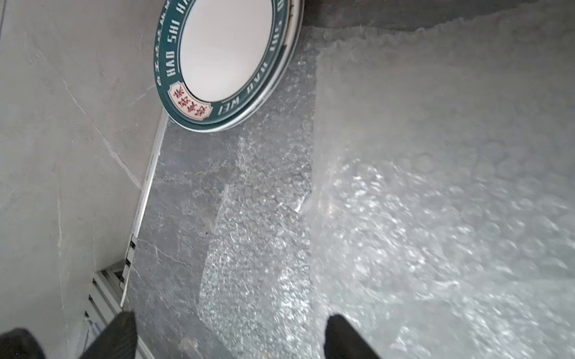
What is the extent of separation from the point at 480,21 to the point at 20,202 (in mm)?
480

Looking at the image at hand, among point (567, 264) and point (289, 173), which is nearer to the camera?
point (567, 264)

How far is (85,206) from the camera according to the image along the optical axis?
39.0cm

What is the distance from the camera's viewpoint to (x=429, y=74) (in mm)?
222

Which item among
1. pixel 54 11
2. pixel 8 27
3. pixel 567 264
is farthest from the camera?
pixel 54 11

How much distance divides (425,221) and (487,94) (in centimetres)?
8.4

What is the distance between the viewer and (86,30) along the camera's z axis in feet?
1.032

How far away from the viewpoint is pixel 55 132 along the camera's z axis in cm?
32.3

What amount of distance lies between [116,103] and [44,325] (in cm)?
33.6

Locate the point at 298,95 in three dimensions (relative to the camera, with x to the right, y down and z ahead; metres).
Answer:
(0.008, -0.071, 0.271)

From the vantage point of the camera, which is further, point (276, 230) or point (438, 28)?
point (276, 230)

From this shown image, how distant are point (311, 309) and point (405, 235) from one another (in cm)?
9.6

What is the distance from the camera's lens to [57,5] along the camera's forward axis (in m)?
0.282

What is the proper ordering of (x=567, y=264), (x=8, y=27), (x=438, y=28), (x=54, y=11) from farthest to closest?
1. (x=54, y=11)
2. (x=8, y=27)
3. (x=438, y=28)
4. (x=567, y=264)

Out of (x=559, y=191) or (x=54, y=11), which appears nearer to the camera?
(x=559, y=191)

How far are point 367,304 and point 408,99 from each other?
14.3 cm

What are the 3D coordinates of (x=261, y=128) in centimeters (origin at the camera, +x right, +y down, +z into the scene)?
(-2.7, -4.7, 29.0)

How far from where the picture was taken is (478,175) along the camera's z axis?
210 mm

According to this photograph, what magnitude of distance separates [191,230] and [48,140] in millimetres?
207

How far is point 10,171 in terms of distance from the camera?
0.300 metres

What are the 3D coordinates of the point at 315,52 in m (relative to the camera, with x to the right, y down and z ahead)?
(0.023, -0.105, 0.263)

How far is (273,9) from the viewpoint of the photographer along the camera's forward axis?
0.257 metres

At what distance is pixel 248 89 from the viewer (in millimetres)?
268
